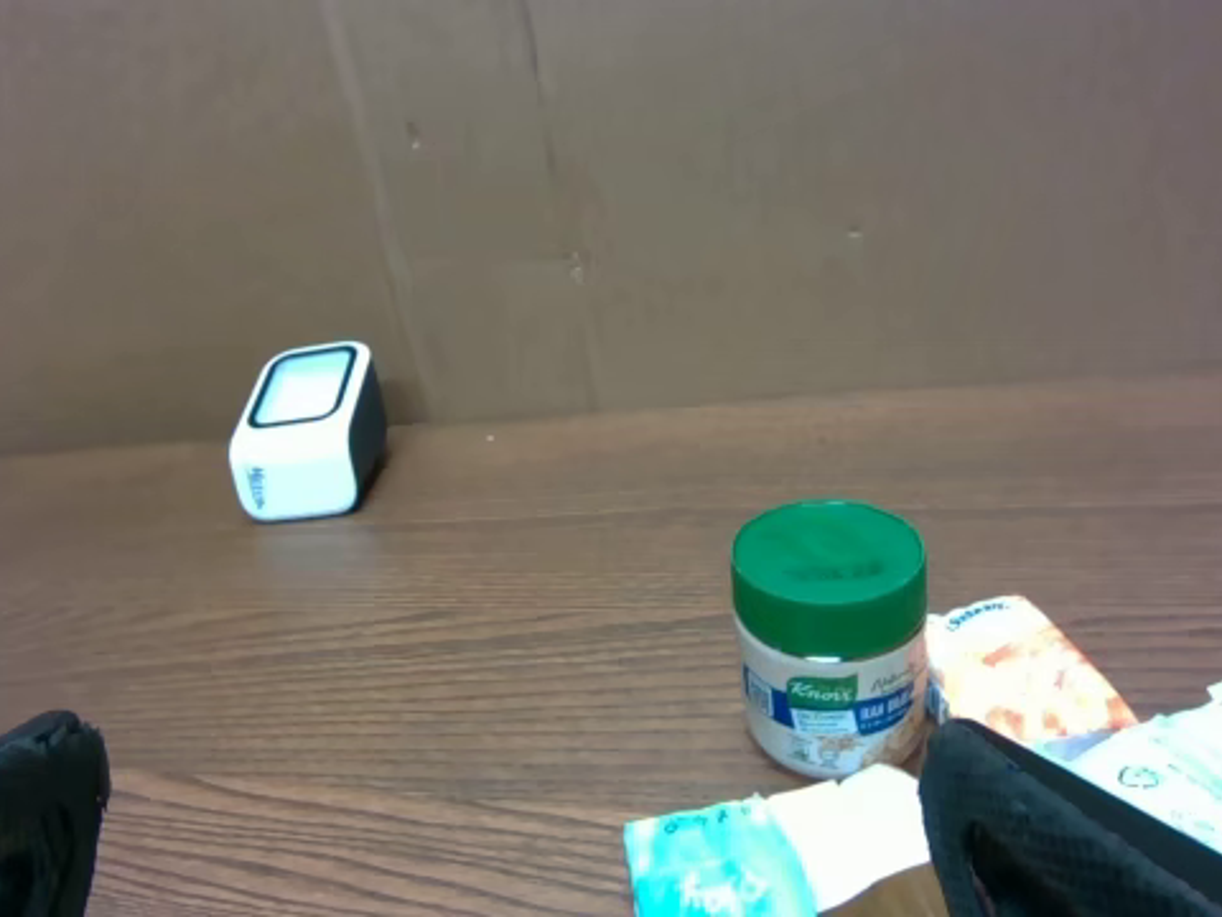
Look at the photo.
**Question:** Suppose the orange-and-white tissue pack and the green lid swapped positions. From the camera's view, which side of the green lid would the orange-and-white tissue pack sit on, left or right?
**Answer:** Left.

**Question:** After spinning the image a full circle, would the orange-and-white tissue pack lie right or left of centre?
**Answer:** Right.

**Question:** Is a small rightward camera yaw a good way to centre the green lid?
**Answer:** Yes.

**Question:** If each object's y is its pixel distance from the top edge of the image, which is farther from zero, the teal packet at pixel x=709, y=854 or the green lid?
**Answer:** The teal packet.

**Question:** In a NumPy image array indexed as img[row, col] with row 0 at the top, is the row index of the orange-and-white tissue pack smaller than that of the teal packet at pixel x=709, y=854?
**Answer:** Yes.

